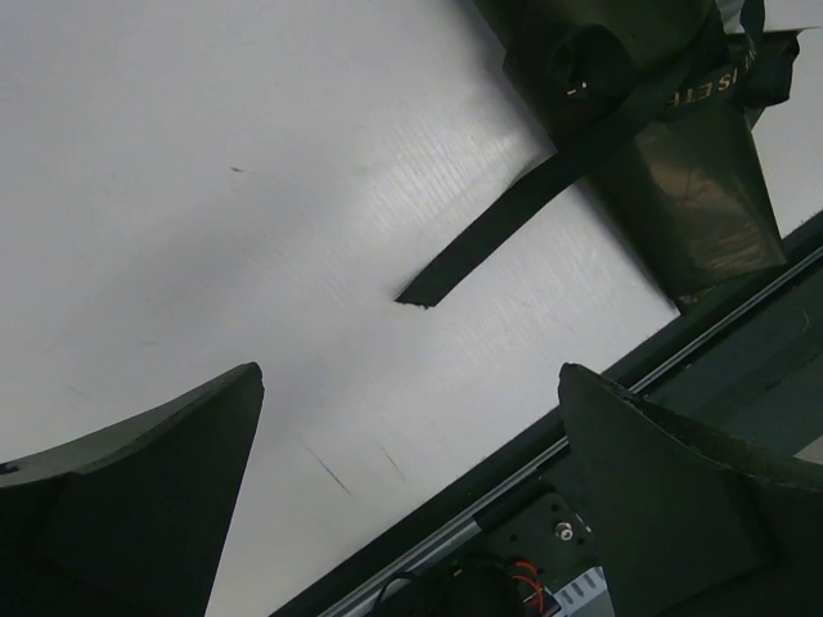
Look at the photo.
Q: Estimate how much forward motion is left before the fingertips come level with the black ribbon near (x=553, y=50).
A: Counting only the direction the gripper points, the black ribbon near (x=553, y=50) is ahead of the jaw tips by 19.9 cm.
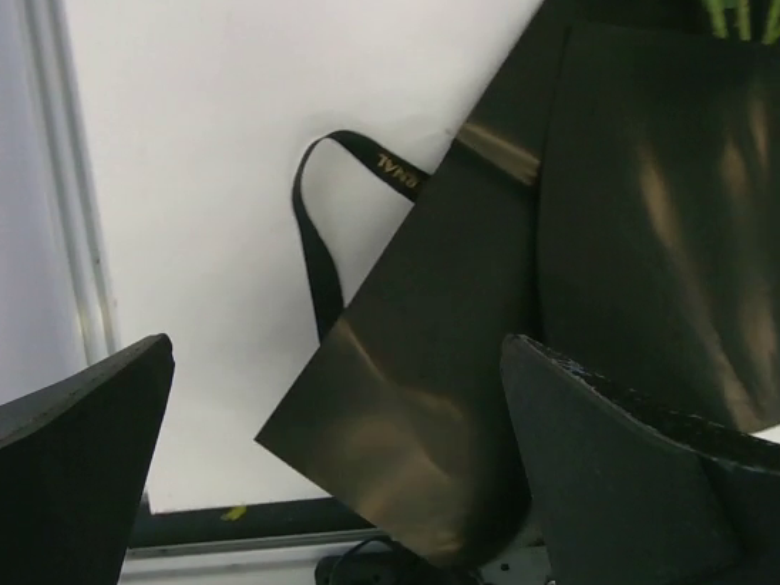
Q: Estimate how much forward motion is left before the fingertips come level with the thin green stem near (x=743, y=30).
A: Counting only the direction the gripper points, the thin green stem near (x=743, y=30) is ahead of the jaw tips by 28.8 cm.
